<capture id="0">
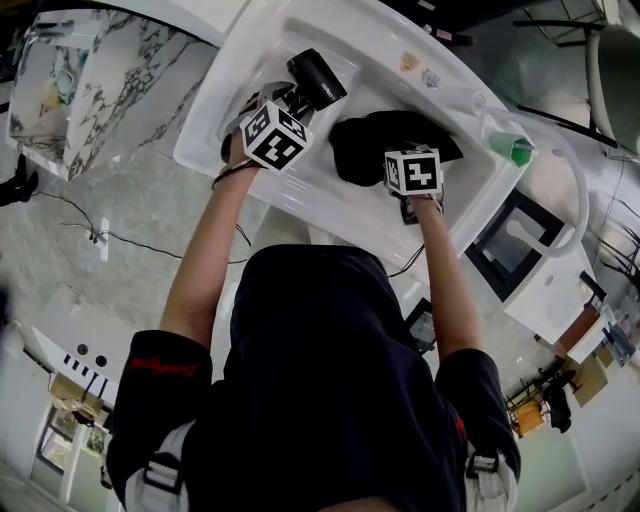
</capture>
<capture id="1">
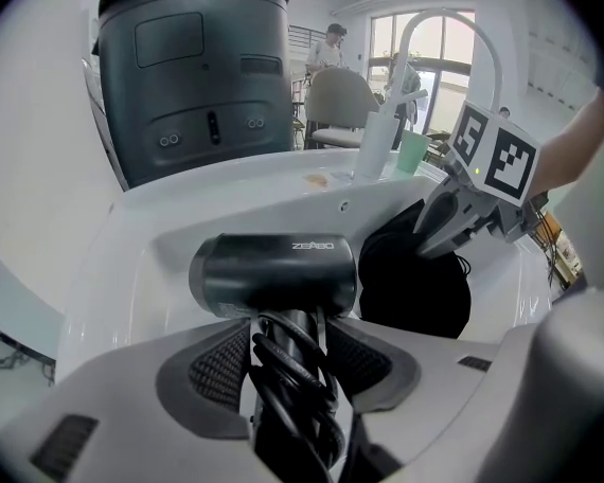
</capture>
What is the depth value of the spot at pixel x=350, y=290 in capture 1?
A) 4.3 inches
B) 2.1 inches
A
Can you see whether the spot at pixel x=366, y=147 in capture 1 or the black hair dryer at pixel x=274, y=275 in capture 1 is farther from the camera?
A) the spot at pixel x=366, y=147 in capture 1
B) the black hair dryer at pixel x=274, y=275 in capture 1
A
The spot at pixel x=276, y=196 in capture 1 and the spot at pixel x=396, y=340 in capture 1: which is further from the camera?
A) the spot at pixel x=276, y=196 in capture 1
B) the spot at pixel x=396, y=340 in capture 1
A
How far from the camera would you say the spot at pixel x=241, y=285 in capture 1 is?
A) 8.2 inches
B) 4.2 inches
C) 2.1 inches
B
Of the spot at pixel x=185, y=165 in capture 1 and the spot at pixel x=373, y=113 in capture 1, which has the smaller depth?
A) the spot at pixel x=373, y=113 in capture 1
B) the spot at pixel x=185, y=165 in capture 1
A
